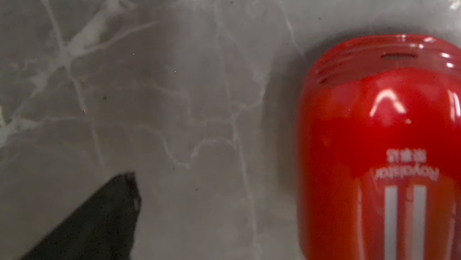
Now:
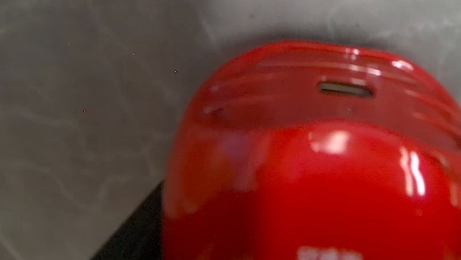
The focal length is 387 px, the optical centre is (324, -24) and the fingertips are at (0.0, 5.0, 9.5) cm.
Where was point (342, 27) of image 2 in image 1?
[379, 29]
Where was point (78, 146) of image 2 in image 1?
[185, 113]
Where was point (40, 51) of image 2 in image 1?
[175, 39]
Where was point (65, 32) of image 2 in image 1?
[194, 26]
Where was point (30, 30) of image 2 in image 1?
[172, 23]
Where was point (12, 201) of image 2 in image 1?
[126, 157]
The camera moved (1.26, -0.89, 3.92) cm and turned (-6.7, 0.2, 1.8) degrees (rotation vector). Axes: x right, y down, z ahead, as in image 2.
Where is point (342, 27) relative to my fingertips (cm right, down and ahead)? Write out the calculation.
Same point in image 1: (379, 29)
Lens distortion: small
Without the rotation = (379, 29) rotated by (6.7, -0.2, -1.8) degrees = (378, -18)
Shift in y = -18 - 27 = -45 px
Pixels from centre = -18 - (-24) = 6 px
Depth = (focal length * move down - pixels from centre * move ahead) / shift = (387 * (-0.89) - 6 * 3.92) / (-45) = (-344.43 - 23.52) / (-45) = -367.95 / (-45) = 8.2 cm
Right of the camera = (x - centre x) * depth / focal length = (342 - 324) * 8.2 / 387 = 0.4 cm
Down from the camera = (y - centre y) * depth / focal length = (27 - (-24)) * 8.2 / 387 = 1.1 cm
Offset = (right, down, depth) - fingertips = (0.4, 1.1, 8.2) - (0.0, 5.0, 9.5) = (0.4, -3.9, -1.3) cm
Between the fingers? no
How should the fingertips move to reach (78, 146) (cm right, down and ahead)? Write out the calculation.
Same point in image 1: (185, 113)
Lens distortion: small
Without the rotation = (185, 113) rotated by (6.7, -0.2, -1.8) degrees = (192, 68)
Shift in x = 192 - 78 = 114 px
Pixels from centre = 192 - 324 = -132 px
Depth = (focal length * move right - pixels from centre * move ahead) / shift = (387 * 1.26 - (-132) * 3.92) / 114 = (487.62 - (-517.44)) / 114 = 1005.06 / 114 = 8.8 cm
Right of the camera: about -5.6 cm
Down from the camera: about 3.6 cm
Offset = (right, down, depth) - fingertips = (-5.6, 3.6, 8.8) - (0.0, 5.0, 9.5) = (-5.6, -1.4, -0.7) cm
Between the fingers? no
